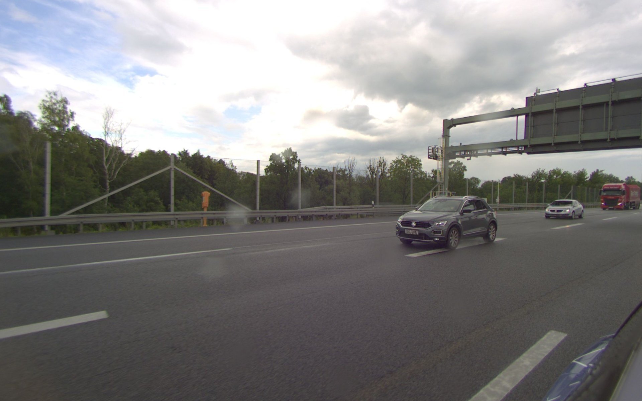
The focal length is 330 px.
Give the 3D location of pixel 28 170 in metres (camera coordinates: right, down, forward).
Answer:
(-33.95, -2.97, 39.16)

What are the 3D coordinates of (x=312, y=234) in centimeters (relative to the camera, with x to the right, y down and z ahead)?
(-17, 140, 1272)

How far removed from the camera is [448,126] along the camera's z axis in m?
38.2

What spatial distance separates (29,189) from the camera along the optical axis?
37930 millimetres

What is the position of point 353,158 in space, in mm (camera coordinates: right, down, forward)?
(6803, -6613, 60460)

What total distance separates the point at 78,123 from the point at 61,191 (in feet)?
40.0

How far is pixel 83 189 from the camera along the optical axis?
1480 inches

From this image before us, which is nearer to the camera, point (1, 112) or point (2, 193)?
point (2, 193)

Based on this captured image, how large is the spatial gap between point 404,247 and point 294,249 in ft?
10.5

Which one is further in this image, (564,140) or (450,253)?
(564,140)

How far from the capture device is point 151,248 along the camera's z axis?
9.41m

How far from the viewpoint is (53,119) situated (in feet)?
135

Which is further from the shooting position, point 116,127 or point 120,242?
point 116,127

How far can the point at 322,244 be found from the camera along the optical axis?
1013cm

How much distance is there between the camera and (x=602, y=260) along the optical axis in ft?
25.7

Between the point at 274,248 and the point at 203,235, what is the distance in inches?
164

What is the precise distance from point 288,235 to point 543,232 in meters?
10.7

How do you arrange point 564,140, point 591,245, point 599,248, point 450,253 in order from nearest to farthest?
point 450,253
point 599,248
point 591,245
point 564,140

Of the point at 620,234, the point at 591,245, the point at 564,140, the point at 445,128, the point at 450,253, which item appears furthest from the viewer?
the point at 445,128

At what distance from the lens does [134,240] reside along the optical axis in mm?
11117

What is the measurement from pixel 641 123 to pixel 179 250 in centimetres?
3533

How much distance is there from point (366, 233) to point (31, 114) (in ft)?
226

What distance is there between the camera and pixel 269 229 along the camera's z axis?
49.1ft
